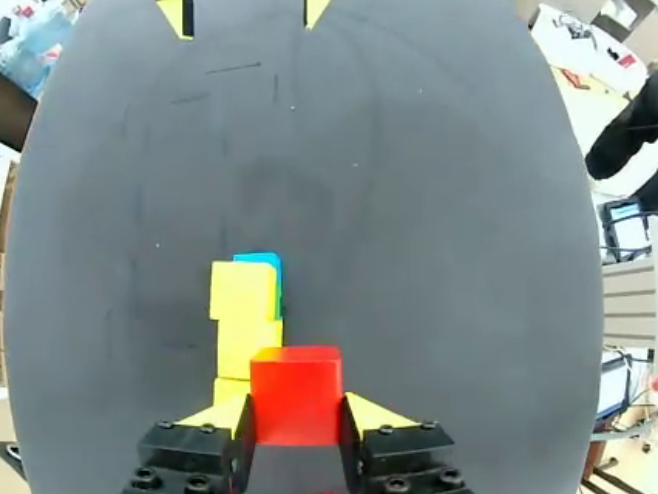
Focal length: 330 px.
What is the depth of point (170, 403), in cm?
25.0
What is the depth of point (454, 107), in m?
0.259
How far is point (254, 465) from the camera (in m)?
0.240
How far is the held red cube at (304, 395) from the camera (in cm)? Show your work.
True span ≈ 3.1 cm
Edge pixels: (250, 395), (343, 395)
Span in pixels = 343 - 250 = 93 px
Depth = focal length · true span / span in pixels = 330 · 3.1 / 93 = 11.0 cm
